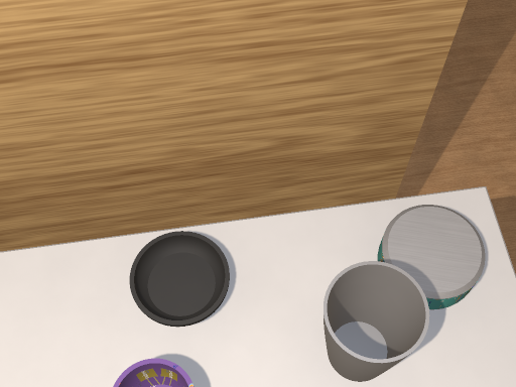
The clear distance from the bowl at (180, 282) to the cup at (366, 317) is 87 millimeters.
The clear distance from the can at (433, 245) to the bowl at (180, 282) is 127 millimeters.
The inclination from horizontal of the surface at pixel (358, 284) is 84°.
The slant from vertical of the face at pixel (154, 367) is 5°.
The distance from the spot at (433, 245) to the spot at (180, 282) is 214 millimeters.
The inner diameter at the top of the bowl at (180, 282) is 75 millimeters.
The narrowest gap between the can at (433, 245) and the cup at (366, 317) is 27 millimeters.
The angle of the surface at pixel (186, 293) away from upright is 90°.
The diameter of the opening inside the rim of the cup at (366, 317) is 68 millimeters.
